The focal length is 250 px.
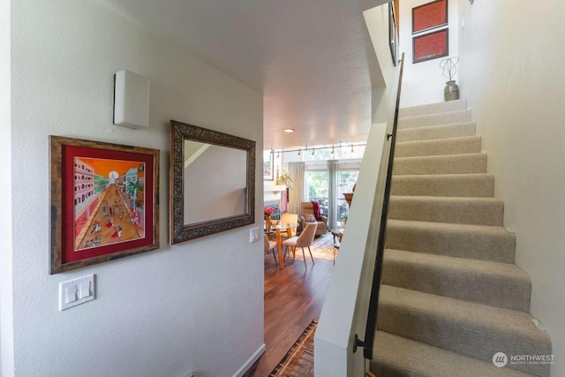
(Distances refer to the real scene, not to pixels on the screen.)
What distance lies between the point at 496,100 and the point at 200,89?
7.08 ft

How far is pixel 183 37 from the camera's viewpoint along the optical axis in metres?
1.30

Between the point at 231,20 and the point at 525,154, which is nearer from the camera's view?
the point at 231,20

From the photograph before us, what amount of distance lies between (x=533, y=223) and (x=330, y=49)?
4.68ft

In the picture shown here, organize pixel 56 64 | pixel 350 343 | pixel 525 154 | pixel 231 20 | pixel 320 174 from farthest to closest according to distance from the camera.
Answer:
pixel 320 174
pixel 525 154
pixel 231 20
pixel 56 64
pixel 350 343

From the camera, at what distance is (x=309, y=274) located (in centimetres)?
439

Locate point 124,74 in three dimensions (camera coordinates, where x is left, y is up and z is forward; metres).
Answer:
(0.70, 0.50, 1.09)

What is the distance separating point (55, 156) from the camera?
0.91 meters

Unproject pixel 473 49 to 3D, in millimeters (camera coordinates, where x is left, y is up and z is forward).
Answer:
(-1940, 1416, 2504)

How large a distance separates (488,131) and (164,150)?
2.42 metres

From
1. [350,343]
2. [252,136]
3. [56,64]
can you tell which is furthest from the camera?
[252,136]

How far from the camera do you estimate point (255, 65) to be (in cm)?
160

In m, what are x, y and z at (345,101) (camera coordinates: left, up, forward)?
(-0.59, 0.81, 2.31)

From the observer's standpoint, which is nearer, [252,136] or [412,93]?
[252,136]

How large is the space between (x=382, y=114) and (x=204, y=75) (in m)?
1.38

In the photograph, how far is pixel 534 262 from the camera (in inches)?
49.7

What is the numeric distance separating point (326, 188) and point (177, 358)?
24.3ft

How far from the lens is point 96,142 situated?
1.03 m

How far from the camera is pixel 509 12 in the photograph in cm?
162

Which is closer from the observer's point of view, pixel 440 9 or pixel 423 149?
pixel 423 149

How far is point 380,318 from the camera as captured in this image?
140 centimetres

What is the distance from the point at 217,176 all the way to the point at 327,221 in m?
6.82

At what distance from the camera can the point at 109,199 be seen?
1072 millimetres
